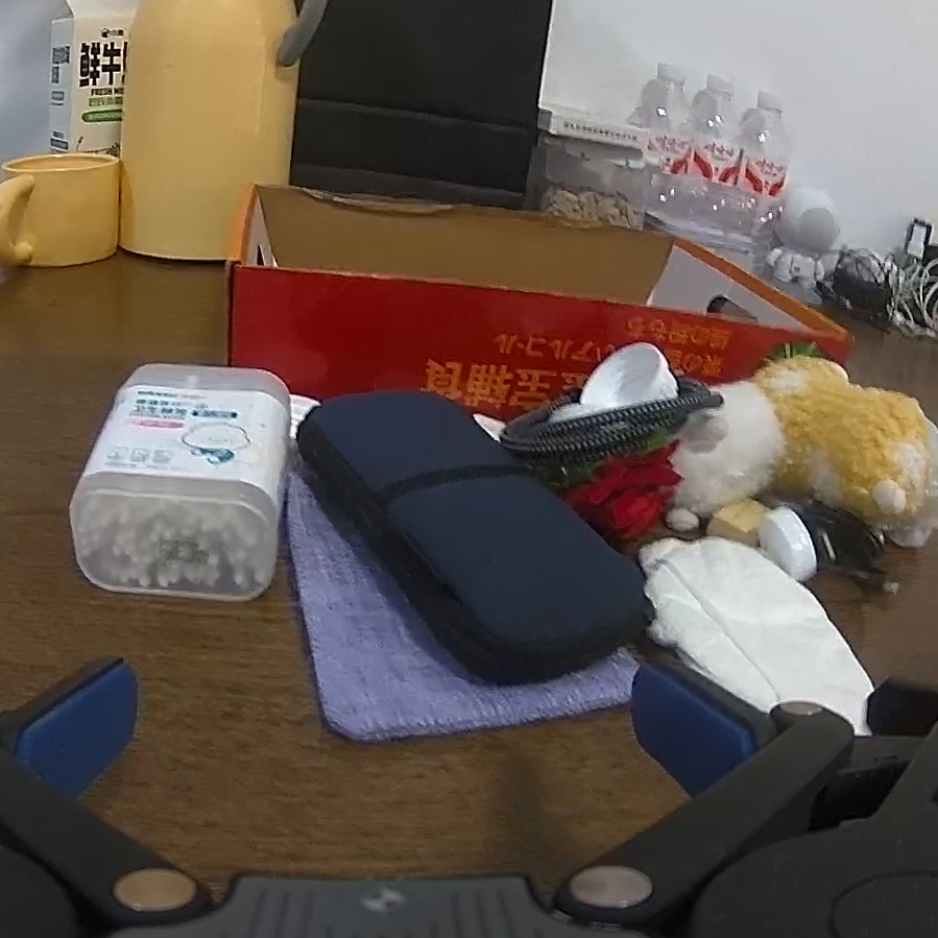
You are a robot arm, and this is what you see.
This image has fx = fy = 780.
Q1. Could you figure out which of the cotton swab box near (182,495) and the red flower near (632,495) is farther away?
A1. the red flower

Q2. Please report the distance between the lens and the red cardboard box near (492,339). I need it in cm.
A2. about 34.3 centimeters

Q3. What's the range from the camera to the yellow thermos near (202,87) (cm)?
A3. about 51.2 centimeters

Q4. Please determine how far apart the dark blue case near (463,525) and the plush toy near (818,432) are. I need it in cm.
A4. about 16.4 centimeters

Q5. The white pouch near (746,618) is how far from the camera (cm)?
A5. about 24.1 centimeters

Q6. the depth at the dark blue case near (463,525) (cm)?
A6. about 23.8 centimeters

